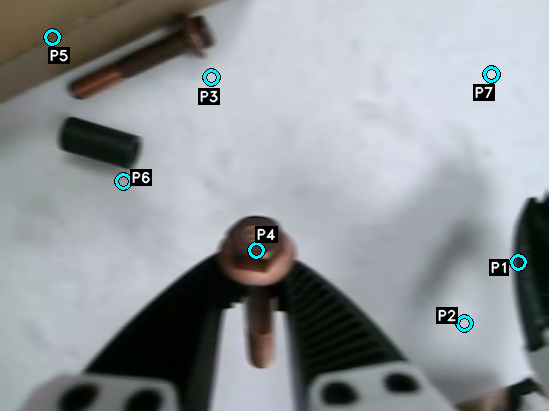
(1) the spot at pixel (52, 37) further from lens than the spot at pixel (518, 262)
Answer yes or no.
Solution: no
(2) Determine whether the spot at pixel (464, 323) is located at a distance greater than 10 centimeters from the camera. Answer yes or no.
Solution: yes
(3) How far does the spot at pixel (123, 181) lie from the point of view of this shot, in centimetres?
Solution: around 21.4 centimeters
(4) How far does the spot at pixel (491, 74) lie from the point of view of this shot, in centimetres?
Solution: around 20.5 centimeters
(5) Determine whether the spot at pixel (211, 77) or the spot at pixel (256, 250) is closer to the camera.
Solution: the spot at pixel (256, 250)
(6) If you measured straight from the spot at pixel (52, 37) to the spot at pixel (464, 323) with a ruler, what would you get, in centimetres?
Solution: around 26.2 centimeters
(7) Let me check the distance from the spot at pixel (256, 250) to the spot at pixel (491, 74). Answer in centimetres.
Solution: around 17.3 centimeters
